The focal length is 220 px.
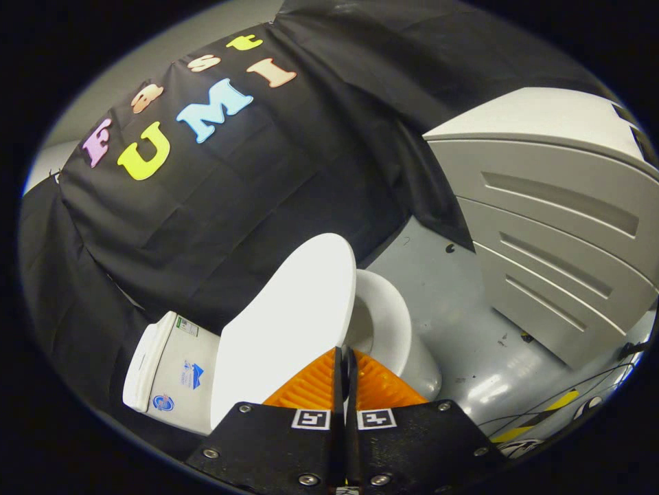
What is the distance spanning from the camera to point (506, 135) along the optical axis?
0.476 feet

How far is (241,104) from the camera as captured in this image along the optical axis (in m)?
0.875

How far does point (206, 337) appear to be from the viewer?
1.597 feet

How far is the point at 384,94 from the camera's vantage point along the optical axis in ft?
2.533

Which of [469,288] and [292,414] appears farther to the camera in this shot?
[469,288]

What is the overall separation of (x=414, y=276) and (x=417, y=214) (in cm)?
47.8

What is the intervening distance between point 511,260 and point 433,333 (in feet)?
1.354

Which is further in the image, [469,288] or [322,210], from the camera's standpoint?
[322,210]

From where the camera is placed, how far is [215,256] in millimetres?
1042

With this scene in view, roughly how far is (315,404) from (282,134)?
3.895 feet

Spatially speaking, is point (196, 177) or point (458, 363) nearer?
point (458, 363)

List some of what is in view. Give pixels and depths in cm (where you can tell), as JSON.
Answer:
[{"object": "tank", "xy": [171, 371]}, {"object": "seat", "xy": [384, 322]}, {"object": "grey cabinet", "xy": [563, 226]}, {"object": "raised lid", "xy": [287, 322]}, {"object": "black cloth wall", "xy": [261, 185], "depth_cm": 102.4}, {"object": "floor", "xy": [452, 322], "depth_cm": 58.1}]

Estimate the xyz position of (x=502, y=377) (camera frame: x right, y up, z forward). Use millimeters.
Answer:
(428, -373, 343)

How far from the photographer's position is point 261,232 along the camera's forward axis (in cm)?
108.0

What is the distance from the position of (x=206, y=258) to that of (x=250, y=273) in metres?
0.250

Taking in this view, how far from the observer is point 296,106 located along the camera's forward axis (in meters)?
0.954

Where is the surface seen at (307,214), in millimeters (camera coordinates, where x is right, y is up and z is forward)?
(-114, 192, 1119)

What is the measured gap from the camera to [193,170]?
91.1cm
